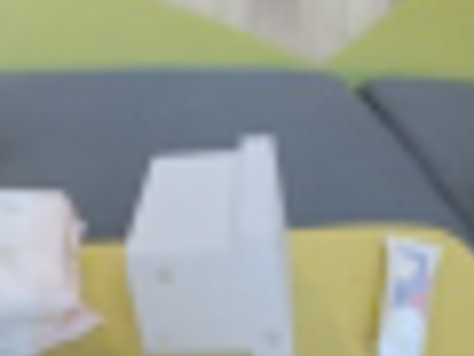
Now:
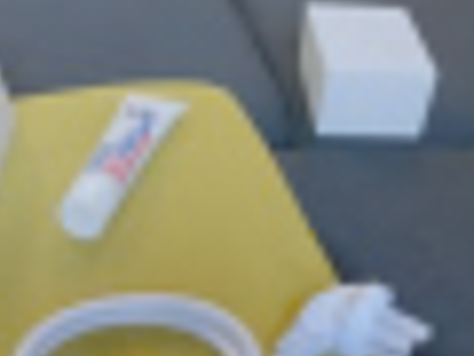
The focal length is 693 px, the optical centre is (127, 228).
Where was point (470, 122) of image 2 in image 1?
out of view
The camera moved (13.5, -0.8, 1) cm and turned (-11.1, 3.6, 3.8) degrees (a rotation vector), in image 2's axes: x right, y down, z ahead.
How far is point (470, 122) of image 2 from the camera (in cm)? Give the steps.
In image 1: out of view, so can't triangulate
Depth by eye ≈ 47.4 cm
